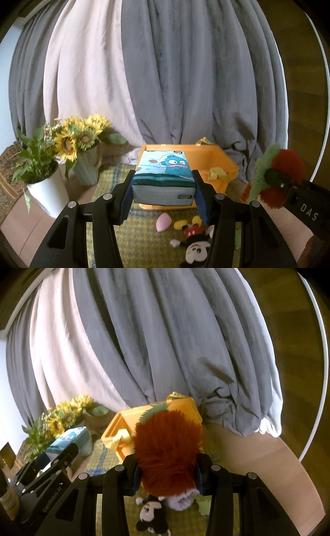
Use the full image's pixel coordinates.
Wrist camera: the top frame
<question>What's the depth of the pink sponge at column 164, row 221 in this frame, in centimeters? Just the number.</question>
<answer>27.6</answer>
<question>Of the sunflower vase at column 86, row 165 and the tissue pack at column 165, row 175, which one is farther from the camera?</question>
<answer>sunflower vase</answer>
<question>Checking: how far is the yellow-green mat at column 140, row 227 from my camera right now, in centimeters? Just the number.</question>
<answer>28.1</answer>
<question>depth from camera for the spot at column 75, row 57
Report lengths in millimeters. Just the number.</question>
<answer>366</answer>
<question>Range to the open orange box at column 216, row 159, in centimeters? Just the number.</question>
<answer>43.6</answer>
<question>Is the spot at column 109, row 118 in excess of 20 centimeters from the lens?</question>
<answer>Yep.</answer>
